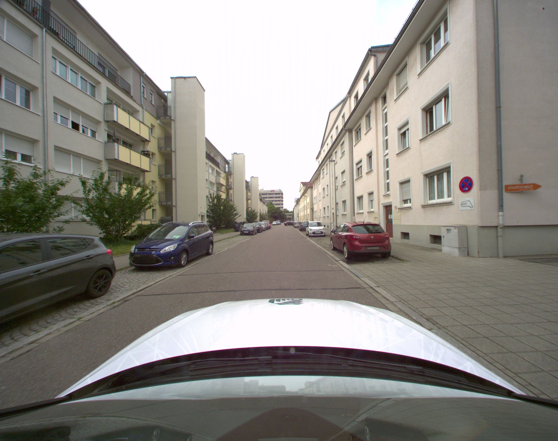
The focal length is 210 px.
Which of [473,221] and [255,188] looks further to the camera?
[255,188]

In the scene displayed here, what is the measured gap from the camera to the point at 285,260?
26.3 ft

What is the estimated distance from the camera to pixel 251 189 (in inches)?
2735

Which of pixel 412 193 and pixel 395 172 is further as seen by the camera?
pixel 395 172

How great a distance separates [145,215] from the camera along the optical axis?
19.3 metres

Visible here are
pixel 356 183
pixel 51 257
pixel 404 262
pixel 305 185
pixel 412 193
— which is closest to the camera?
pixel 51 257

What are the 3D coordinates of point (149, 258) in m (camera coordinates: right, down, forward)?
(-4.42, 1.27, 6.92)

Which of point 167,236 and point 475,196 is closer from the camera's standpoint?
point 475,196

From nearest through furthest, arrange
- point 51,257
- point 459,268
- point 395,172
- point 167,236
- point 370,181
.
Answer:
point 51,257, point 459,268, point 167,236, point 395,172, point 370,181

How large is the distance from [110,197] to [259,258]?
435 inches

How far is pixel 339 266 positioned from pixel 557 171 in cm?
798

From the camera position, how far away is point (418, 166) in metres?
10.1

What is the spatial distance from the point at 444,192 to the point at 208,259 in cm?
1041

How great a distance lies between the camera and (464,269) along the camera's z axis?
18.4 ft

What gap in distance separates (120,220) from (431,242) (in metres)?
16.7

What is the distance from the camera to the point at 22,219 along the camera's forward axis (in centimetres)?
756

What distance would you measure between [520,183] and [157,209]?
25.0m

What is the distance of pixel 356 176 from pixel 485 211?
12749mm

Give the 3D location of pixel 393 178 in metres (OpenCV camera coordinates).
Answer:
(6.64, -2.41, 12.55)

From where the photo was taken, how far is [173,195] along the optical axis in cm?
2451

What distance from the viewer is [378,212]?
14.7m

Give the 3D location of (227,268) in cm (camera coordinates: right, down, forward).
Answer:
(-182, 160, 684)

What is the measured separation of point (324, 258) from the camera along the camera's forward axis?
27.1 feet
